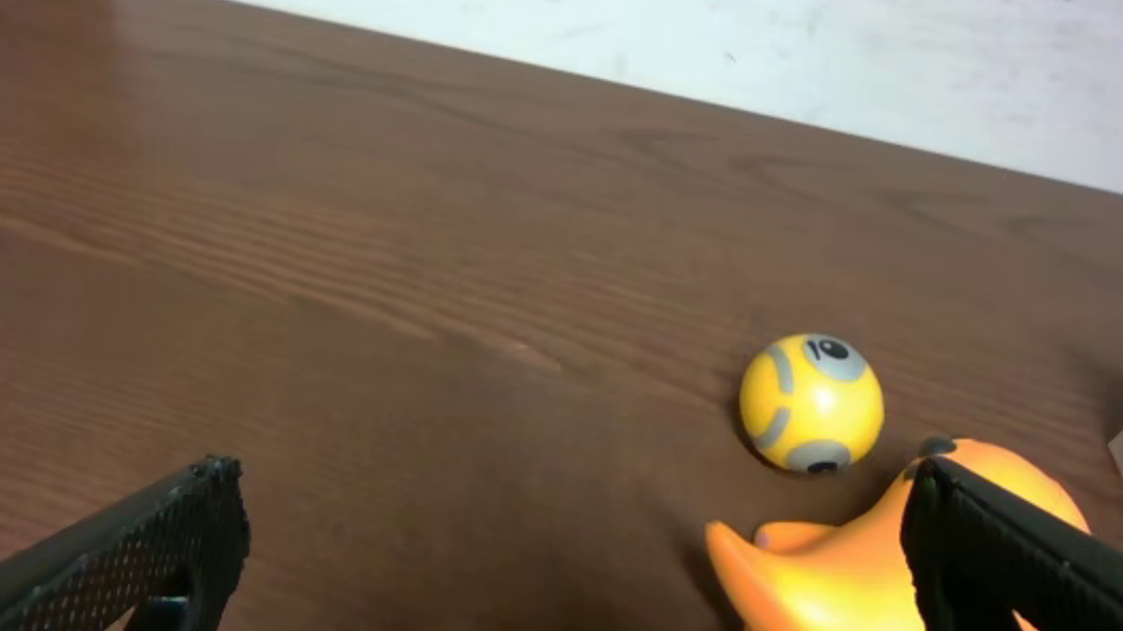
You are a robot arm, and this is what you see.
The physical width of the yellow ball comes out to 5.6 cm.
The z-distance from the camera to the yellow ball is 27.4 cm.
